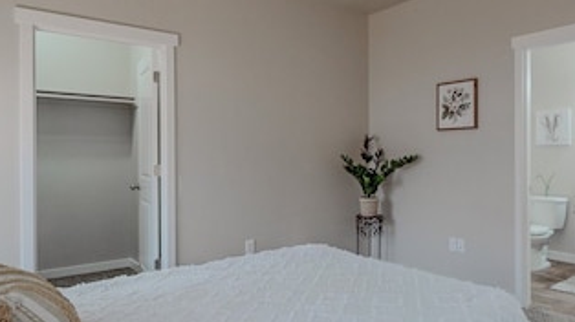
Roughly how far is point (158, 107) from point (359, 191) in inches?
77.3

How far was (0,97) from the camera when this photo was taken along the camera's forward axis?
10.4 feet

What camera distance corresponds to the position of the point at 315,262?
2391mm

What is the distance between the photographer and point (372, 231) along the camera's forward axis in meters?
4.40

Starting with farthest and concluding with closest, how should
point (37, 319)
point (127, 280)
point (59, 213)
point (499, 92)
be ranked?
1. point (59, 213)
2. point (499, 92)
3. point (127, 280)
4. point (37, 319)

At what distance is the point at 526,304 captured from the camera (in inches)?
127

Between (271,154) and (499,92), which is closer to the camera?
(499,92)

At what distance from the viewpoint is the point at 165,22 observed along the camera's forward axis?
142 inches

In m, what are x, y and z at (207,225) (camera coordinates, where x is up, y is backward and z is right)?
(-0.49, -3.80, -0.54)

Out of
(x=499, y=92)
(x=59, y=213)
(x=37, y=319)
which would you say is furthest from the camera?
(x=59, y=213)

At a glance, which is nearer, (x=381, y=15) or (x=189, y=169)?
(x=189, y=169)

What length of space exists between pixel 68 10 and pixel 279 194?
1941mm

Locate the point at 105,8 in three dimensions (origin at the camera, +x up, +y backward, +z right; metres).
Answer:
(1.00, -3.41, -1.12)

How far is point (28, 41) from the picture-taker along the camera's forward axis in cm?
322

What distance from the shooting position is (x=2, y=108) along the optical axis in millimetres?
3172

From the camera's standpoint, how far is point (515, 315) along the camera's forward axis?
1.62m

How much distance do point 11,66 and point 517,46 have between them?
3.29 m

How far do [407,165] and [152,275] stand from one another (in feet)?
8.39

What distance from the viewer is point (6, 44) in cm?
318

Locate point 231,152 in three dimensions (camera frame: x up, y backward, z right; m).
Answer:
(0.07, -3.91, -0.39)

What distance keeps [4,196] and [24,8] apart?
1.11 metres

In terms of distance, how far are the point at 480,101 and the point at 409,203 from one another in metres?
1.21

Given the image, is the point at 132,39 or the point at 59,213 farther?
the point at 59,213
